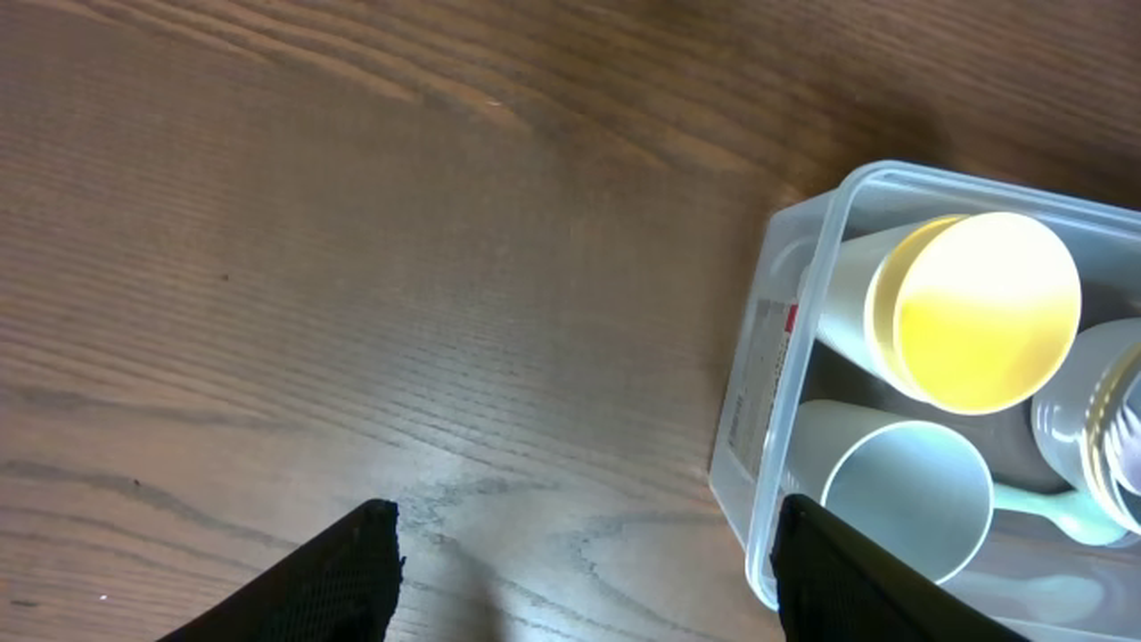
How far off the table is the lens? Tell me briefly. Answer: The camera is at 31.4cm.
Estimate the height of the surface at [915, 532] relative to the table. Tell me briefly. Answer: Its height is 6.8cm.
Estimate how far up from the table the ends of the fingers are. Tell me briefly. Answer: I'd estimate 22.3cm.
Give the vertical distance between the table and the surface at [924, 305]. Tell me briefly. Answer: Its height is 9.4cm.
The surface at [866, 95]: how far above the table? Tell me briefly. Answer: Its height is 0.0cm.
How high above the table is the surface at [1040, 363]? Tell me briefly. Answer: It's 10.4cm up.
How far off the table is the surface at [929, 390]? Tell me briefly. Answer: It's 10.4cm up.
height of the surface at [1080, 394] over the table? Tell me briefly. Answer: It's 4.4cm up.
